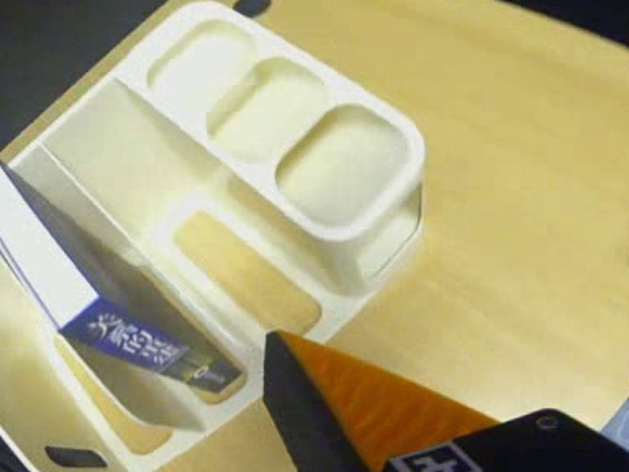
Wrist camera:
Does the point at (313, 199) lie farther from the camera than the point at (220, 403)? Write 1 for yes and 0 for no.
0
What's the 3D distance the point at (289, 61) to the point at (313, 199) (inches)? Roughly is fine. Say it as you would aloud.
four inches
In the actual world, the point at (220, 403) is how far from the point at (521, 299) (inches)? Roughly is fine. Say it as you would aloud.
ten inches
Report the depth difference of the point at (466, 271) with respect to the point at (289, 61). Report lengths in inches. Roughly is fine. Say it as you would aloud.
four inches
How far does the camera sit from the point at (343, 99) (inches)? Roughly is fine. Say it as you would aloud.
thirteen inches
